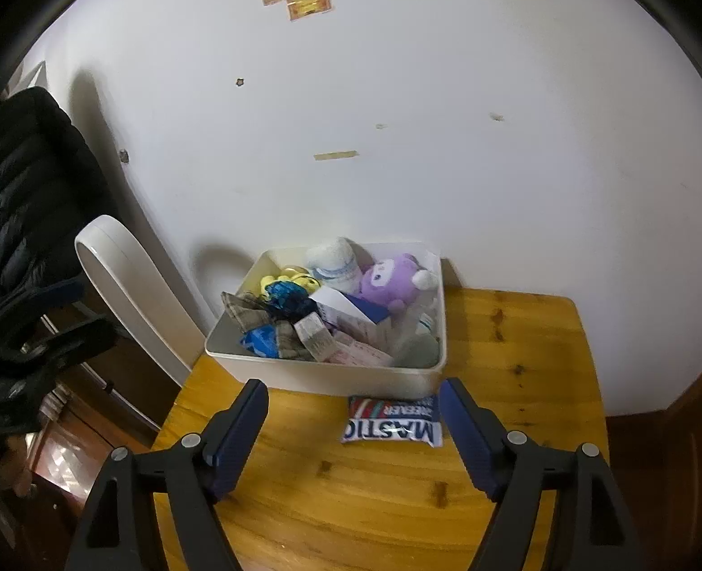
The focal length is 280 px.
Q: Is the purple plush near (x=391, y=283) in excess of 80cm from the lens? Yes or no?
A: No
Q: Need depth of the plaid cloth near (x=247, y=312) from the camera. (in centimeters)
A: 34.2
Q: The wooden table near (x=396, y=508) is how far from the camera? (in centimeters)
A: 22.7
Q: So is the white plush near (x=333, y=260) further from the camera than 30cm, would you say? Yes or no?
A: Yes
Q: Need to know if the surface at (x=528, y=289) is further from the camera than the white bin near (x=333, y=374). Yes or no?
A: Yes
